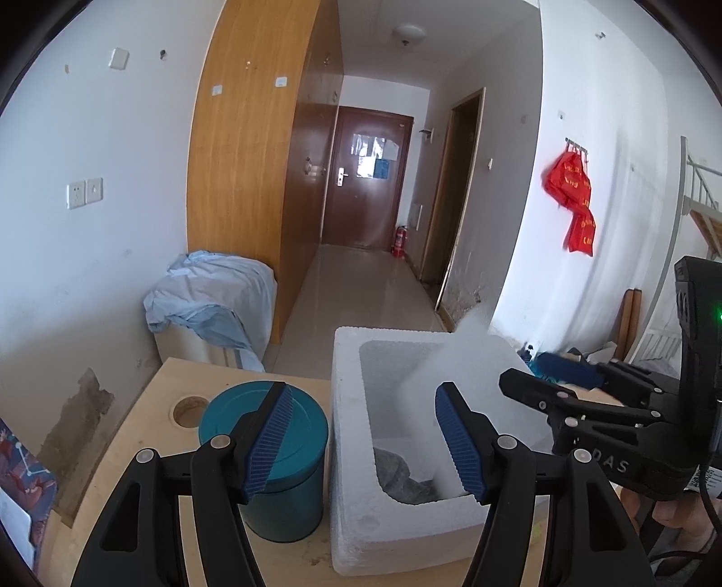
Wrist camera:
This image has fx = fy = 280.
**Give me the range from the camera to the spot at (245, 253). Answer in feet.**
4.6

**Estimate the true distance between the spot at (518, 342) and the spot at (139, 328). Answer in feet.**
7.1

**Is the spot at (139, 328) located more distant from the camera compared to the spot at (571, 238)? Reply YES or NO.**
NO.

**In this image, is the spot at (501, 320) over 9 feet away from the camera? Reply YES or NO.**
NO.

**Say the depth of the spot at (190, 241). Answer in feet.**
4.4

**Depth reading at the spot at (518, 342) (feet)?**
5.4

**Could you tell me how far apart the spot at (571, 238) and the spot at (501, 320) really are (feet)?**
2.3

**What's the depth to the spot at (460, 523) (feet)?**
0.3

